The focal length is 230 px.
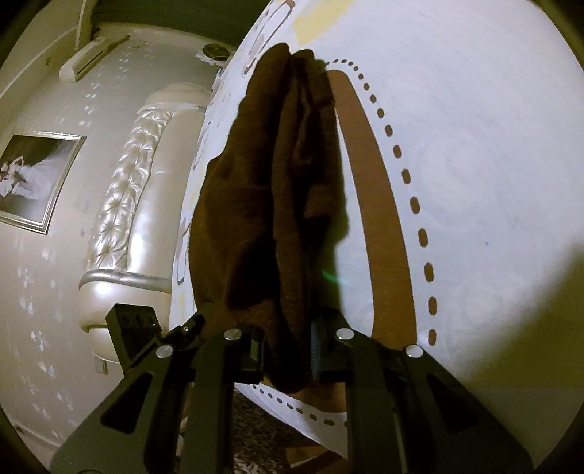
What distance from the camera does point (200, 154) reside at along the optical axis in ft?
2.931

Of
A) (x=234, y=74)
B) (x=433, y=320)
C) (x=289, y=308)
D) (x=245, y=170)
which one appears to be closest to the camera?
(x=433, y=320)

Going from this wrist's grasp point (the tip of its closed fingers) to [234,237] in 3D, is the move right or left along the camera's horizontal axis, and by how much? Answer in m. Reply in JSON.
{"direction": "left", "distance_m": 0.027}

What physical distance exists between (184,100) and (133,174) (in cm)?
67.3

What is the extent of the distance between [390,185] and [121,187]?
4.592 feet

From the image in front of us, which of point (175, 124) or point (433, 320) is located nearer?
point (433, 320)

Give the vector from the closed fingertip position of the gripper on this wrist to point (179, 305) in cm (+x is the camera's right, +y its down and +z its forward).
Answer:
(-37.6, 20.4, 53.7)

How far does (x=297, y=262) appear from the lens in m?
0.096

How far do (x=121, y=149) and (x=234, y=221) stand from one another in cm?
170.1

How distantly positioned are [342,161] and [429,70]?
0.224ft

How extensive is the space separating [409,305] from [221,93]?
45.42 inches

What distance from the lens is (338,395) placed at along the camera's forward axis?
0.085 meters

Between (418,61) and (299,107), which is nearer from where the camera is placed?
(418,61)

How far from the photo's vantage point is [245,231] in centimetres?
10.1

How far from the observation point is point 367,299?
0.287ft

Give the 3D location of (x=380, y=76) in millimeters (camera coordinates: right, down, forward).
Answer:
(49, -86, 94)

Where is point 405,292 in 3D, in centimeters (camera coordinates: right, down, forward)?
(4.2, 2.2, 7.3)

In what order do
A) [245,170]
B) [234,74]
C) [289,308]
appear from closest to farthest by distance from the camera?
[289,308], [245,170], [234,74]

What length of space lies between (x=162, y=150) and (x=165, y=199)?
1.205 ft

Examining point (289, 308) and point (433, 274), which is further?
point (289, 308)

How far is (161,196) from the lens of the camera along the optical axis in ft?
3.487

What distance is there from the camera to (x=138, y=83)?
1362 mm

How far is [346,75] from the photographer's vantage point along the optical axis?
0.119 m

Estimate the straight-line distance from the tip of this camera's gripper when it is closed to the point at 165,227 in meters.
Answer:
1.094

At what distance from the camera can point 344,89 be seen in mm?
119

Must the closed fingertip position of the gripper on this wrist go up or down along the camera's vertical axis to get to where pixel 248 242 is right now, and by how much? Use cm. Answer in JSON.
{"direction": "up", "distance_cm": 3.3}

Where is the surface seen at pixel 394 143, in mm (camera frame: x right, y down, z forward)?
(45, -39, 85)
